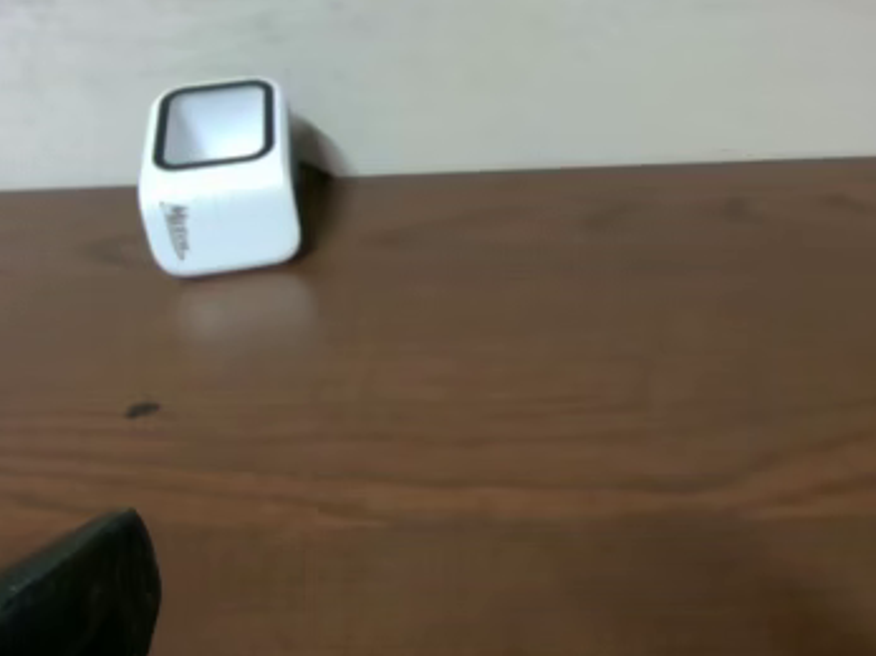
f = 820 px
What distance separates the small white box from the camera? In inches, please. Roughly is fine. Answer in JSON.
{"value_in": 19}
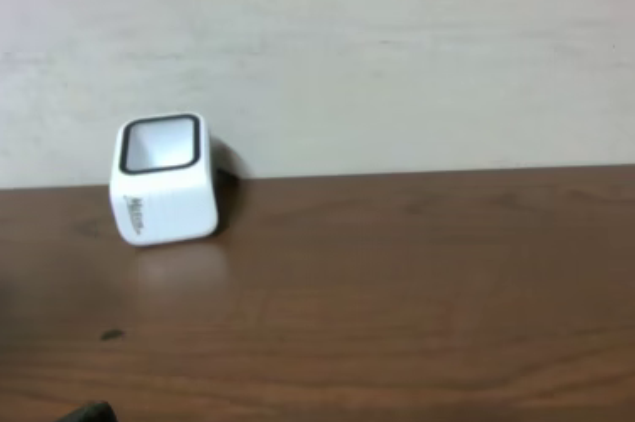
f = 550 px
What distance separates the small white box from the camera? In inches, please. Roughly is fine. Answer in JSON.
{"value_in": 19}
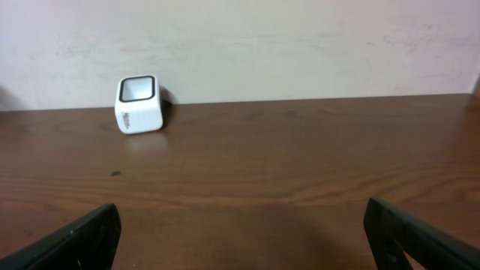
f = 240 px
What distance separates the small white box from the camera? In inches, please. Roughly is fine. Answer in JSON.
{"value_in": 18}
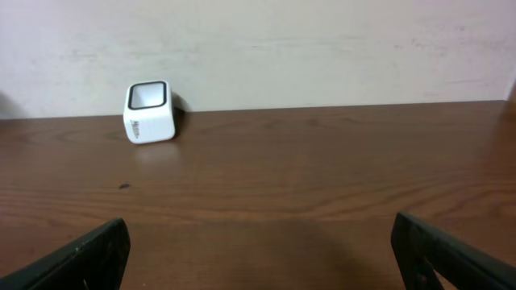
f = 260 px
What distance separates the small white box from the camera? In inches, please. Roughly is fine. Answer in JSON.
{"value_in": 19}
